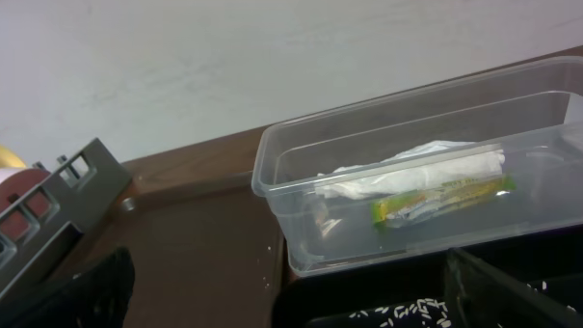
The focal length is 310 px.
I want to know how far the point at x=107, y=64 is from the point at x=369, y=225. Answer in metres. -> Just about 0.548 metres.
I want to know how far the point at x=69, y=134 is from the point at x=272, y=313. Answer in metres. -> Just about 0.629 metres.
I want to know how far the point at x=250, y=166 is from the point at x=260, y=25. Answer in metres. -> Just about 0.242 metres.
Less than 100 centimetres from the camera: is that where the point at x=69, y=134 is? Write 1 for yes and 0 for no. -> 1
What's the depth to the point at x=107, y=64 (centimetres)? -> Approximately 56.3 centimetres.
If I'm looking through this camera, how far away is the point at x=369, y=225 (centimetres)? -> 29.4 centimetres.
